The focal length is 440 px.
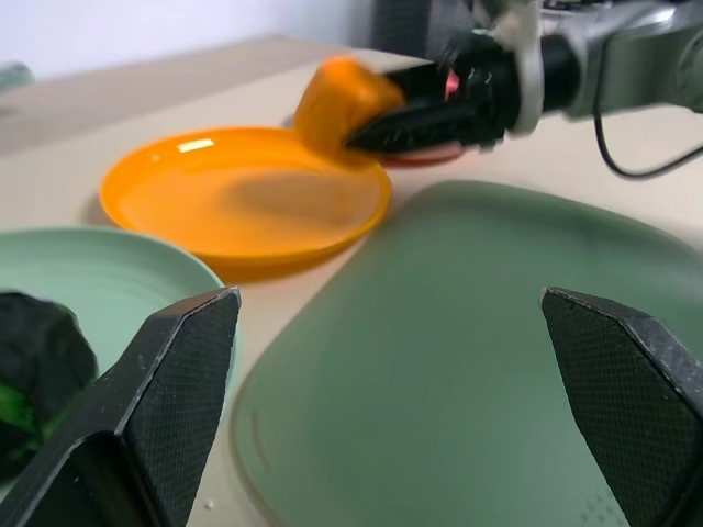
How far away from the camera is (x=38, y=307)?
15.7cm

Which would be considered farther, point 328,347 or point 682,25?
point 682,25

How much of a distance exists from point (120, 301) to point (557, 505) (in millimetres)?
209

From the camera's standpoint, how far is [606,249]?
300 millimetres

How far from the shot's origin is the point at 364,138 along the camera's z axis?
0.27 metres

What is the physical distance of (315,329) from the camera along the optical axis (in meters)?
0.22

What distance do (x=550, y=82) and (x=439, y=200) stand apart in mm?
112

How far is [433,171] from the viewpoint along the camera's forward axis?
391mm

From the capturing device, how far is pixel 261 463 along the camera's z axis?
0.519 ft

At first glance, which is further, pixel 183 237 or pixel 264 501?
pixel 183 237

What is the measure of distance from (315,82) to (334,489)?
0.23 metres

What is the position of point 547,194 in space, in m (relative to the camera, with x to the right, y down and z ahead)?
(0.165, -0.060, 0.363)

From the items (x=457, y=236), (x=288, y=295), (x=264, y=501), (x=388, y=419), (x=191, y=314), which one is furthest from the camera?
(x=457, y=236)

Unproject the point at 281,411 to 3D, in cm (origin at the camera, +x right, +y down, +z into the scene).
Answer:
(-2.9, 6.0, 17.8)

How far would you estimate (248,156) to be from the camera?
0.38 metres

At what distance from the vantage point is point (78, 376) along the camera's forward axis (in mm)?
162

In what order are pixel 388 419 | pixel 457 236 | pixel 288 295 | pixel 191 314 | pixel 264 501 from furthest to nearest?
1. pixel 457 236
2. pixel 288 295
3. pixel 388 419
4. pixel 264 501
5. pixel 191 314

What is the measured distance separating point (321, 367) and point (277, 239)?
112mm

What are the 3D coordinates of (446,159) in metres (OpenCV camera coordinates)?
(0.090, -0.101, 0.412)

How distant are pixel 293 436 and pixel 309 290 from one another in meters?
0.09

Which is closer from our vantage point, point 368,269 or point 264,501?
point 264,501

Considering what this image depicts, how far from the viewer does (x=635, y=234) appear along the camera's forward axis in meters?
0.32

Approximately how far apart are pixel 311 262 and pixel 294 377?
8.8cm
